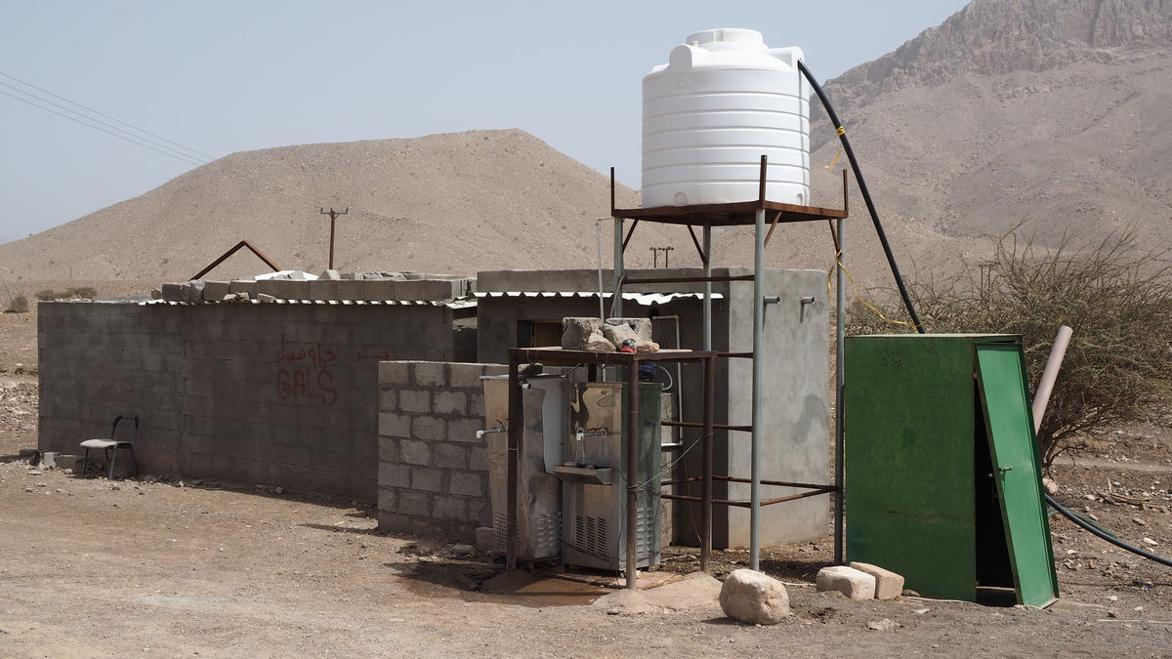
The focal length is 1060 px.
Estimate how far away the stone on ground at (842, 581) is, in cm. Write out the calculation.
Edges: (816, 574), (875, 590)
True size ≈ 41.4 cm
Size in the image = √((875 - 816)² + (590 - 574)²) = 61 px
Distance from the camera = focal length · true size / size in the image = 1060 · 41.4 / 61 = 719.4 cm
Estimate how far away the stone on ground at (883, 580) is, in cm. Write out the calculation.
Edges: (848, 565), (904, 586)
True size ≈ 40.6 cm
Size in the image = √((904 - 848)² + (586 - 565)²) = 60 px
Distance from the camera = focal length · true size / size in the image = 1060 · 40.6 / 60 = 717.3 cm
